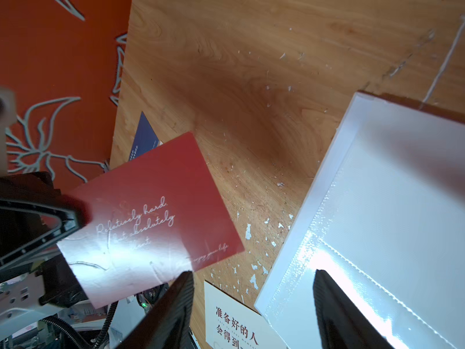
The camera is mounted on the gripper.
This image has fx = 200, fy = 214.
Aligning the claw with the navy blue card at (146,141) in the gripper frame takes 227 mm left and 41 mm down.
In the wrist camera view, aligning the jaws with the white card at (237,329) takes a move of 24 mm left and 203 mm down.
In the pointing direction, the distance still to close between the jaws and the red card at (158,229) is 53 mm.
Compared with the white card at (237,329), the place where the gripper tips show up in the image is higher.
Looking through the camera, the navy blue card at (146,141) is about 406 mm away.
